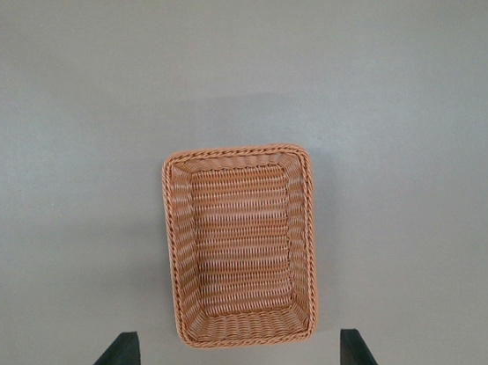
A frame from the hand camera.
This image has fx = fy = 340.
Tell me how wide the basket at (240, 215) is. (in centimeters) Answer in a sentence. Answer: Measured across, the basket at (240, 215) comes to 24.3 cm.
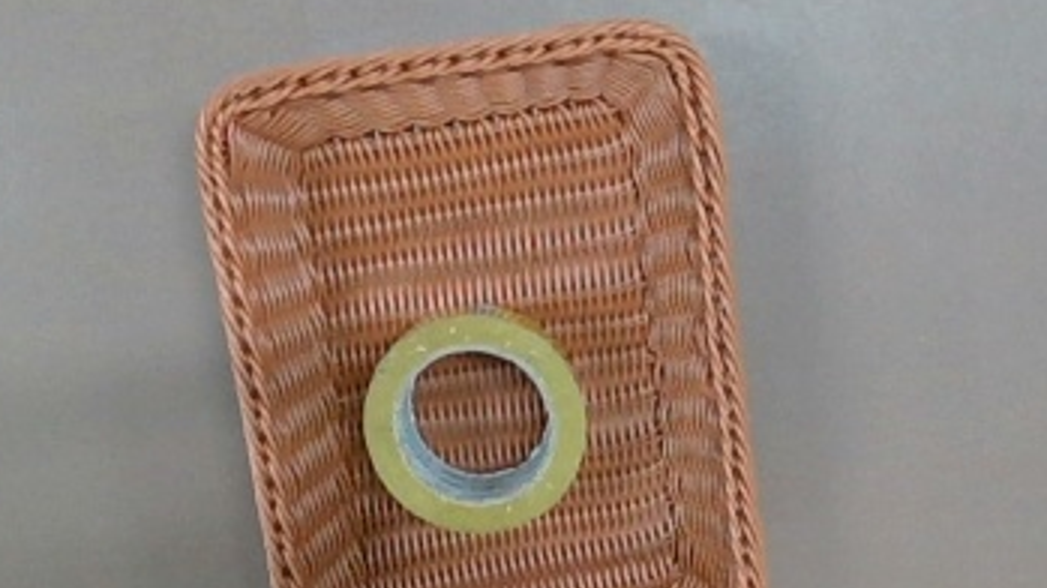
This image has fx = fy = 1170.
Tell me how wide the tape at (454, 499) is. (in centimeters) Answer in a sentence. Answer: Measured across, the tape at (454, 499) comes to 10.8 cm.
